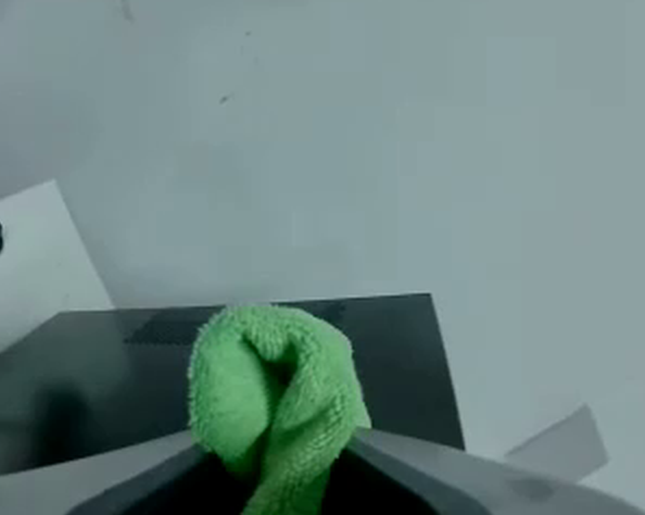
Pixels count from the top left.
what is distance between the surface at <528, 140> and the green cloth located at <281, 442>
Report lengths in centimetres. 48.4
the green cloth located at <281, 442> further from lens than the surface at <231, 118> no
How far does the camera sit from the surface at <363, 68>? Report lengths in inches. 15.5
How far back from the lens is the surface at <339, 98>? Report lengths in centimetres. 41.7
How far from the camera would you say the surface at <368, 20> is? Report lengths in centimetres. 36.6
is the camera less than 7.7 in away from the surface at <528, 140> no
